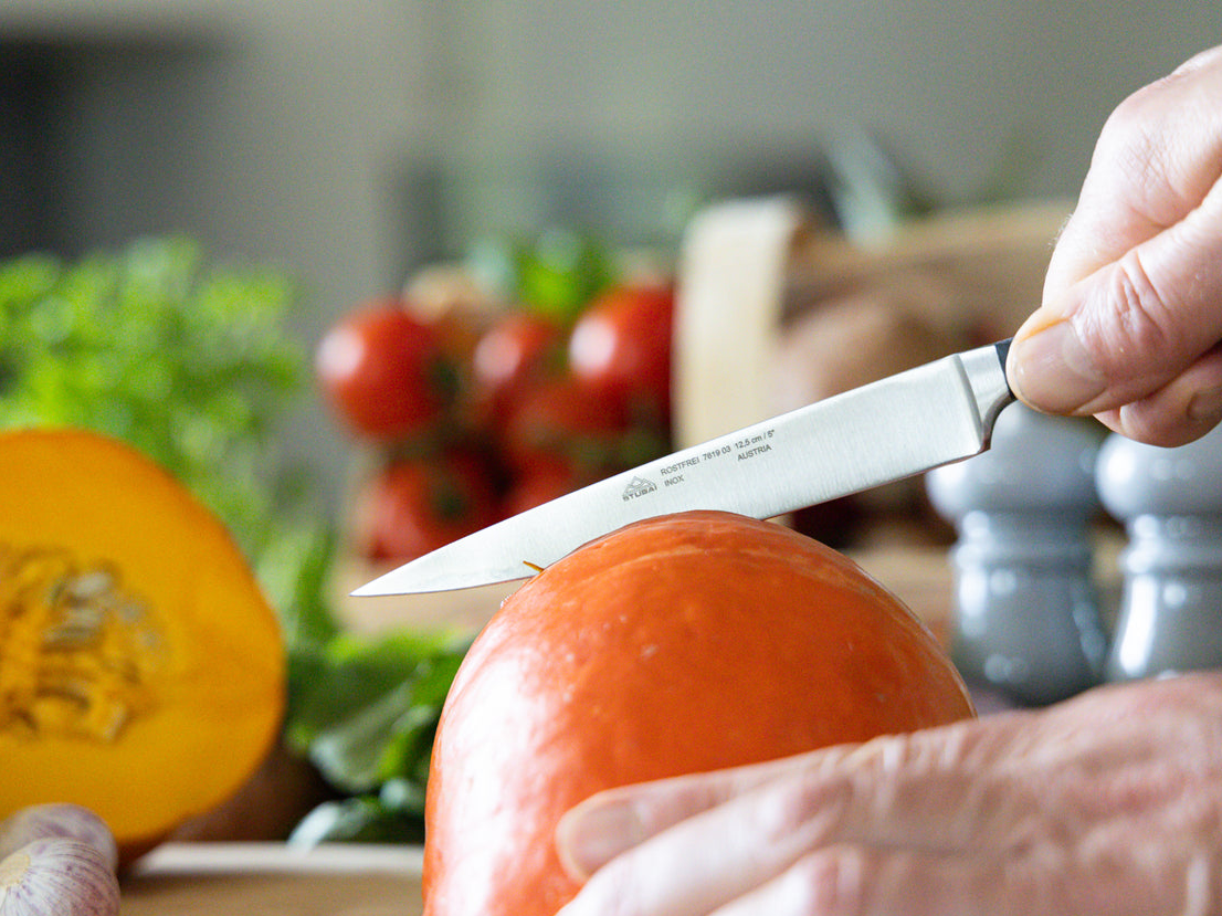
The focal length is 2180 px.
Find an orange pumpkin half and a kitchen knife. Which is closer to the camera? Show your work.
Orange pumpkin half: pixel (638, 715), depth: about 37.6 cm
Kitchen knife: pixel (746, 470), depth: about 44.5 cm
Depths: 37.6 < 44.5
Closer: orange pumpkin half
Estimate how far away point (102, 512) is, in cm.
51.8
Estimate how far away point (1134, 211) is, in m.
0.424
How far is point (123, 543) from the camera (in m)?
0.519
